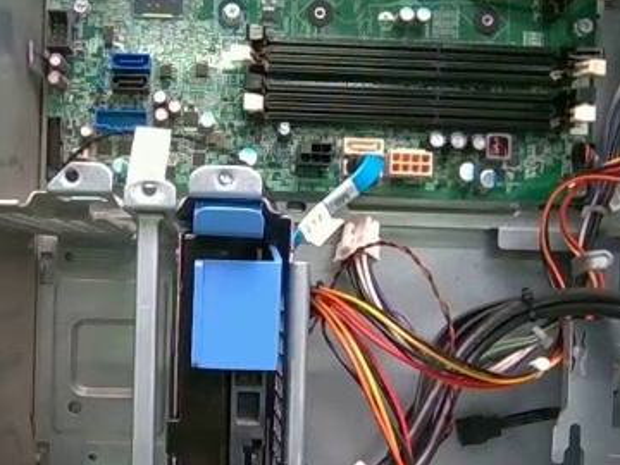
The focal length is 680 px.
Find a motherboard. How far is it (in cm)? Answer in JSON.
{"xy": [274, 11], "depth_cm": 30.4}
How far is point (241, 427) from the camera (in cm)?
17.0
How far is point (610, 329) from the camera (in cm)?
26.7
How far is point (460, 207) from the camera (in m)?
0.315
